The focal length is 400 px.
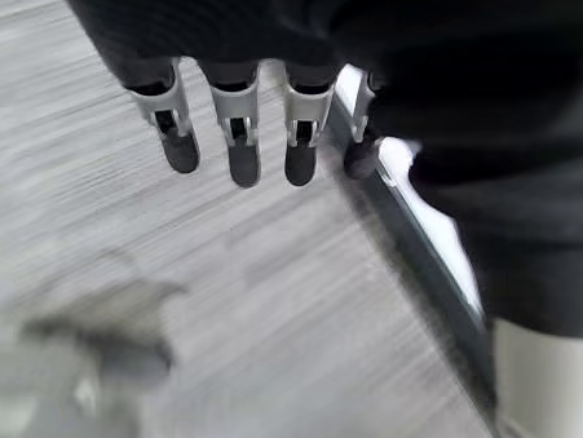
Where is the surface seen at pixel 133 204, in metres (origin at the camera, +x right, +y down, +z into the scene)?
(-0.205, -0.018, 0.515)

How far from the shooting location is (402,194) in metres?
0.613

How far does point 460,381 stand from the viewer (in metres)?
0.625

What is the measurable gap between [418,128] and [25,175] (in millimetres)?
538

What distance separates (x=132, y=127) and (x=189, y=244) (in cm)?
17.3

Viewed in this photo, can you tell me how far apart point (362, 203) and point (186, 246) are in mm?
281

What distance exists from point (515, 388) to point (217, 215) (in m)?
0.496

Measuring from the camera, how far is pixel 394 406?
0.580 meters

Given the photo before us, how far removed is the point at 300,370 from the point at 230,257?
0.181 meters

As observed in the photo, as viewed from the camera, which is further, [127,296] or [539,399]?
[127,296]

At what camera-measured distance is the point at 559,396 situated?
0.241 ft

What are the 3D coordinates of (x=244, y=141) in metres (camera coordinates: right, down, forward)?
(-0.019, -0.031, 0.165)

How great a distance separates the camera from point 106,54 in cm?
9.2

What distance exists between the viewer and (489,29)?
0.051 m

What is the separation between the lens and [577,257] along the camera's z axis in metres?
0.062

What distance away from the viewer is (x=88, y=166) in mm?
505

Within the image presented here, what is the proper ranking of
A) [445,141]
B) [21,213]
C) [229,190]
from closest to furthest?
[445,141] < [21,213] < [229,190]

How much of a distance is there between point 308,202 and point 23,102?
0.393 m

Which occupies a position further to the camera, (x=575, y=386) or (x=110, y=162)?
(x=110, y=162)

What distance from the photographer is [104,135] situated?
0.517m

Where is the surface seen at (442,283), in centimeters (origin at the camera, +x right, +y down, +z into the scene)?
(22.3, 9.6, 60.9)

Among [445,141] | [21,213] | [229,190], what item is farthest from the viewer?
[229,190]
